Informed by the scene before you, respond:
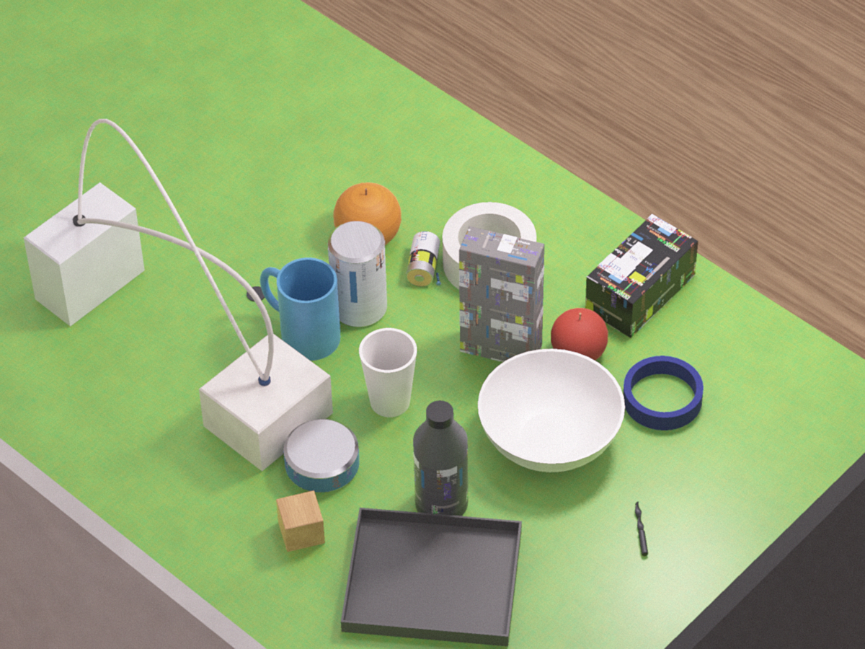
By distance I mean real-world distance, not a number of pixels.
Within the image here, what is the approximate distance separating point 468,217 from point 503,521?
1.429 feet

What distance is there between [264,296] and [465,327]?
0.244 metres

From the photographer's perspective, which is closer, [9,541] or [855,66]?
[9,541]

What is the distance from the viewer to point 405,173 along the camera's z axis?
3426 millimetres

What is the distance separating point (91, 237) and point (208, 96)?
38.0 cm

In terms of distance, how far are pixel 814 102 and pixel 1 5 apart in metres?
1.433

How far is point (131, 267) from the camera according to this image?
3300mm

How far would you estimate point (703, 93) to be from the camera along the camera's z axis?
445.0 cm

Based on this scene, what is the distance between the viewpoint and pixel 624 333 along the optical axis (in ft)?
10.655

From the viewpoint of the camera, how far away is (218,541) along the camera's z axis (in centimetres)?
306.3

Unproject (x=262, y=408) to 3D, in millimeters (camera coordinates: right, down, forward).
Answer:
(-192, 95, 3093)

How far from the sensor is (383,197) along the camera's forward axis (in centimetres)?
330.1

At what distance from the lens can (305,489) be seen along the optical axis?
310.2cm

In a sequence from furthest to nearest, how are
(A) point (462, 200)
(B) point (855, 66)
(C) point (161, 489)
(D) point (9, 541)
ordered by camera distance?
(B) point (855, 66)
(A) point (462, 200)
(C) point (161, 489)
(D) point (9, 541)

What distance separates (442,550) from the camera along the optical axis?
9.995 feet

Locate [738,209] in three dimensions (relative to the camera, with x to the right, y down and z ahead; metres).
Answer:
(0.478, -0.180, 4.283)

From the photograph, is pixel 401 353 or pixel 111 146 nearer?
pixel 401 353
